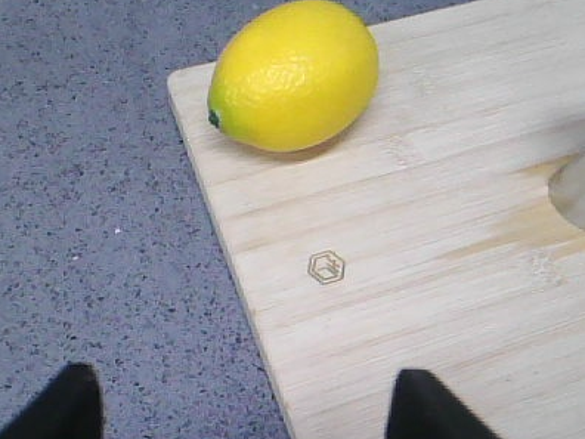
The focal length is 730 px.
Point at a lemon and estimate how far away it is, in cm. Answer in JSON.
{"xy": [296, 76], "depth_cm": 31.5}
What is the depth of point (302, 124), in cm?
32.5
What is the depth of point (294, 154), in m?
0.359
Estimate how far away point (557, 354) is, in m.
0.307
